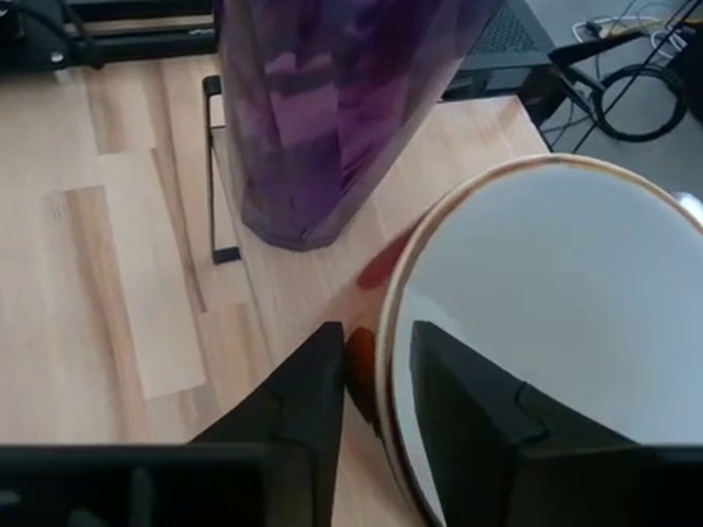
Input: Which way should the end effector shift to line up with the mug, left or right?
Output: right
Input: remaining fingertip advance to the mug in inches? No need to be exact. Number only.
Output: 1
